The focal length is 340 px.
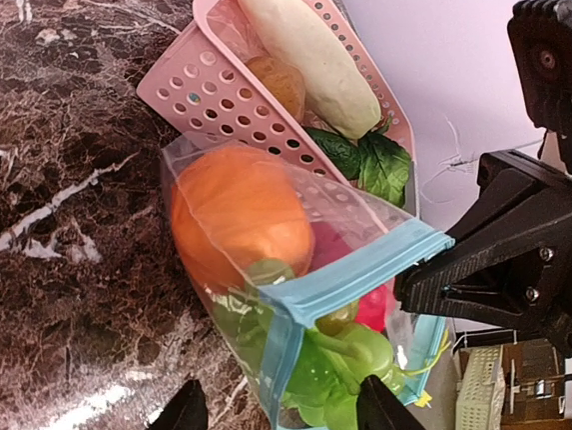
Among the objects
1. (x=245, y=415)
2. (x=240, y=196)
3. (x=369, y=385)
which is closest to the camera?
(x=369, y=385)

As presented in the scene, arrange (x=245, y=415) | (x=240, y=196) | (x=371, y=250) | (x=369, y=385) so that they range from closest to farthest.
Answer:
(x=369, y=385) < (x=371, y=250) < (x=240, y=196) < (x=245, y=415)

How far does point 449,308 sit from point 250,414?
0.172m

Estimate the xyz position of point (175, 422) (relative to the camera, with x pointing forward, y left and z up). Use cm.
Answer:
(6.6, 2.5, -4.8)

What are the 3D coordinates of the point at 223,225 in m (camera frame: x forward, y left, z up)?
(0.125, 0.023, -0.004)

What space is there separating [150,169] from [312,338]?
0.155 m

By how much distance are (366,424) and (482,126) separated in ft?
2.293

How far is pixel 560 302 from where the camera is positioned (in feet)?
0.384

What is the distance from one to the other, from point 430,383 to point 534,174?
0.544m

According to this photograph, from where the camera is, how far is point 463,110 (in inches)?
24.53

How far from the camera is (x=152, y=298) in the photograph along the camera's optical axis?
187mm

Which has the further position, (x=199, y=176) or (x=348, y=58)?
(x=348, y=58)

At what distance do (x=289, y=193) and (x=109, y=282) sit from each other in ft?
0.370

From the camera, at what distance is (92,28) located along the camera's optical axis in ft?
0.593

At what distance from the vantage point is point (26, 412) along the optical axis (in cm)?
11.2

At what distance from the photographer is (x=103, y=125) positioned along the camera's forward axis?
0.181 m

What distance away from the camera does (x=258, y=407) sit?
0.751 feet

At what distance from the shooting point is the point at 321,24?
0.286 metres

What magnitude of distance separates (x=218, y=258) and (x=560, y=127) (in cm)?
14.6

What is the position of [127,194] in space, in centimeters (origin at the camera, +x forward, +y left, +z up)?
(18.8, 9.4, 1.2)

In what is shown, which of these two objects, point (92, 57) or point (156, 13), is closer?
point (92, 57)

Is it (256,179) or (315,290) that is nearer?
(315,290)

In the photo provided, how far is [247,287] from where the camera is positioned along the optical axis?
11.0 cm
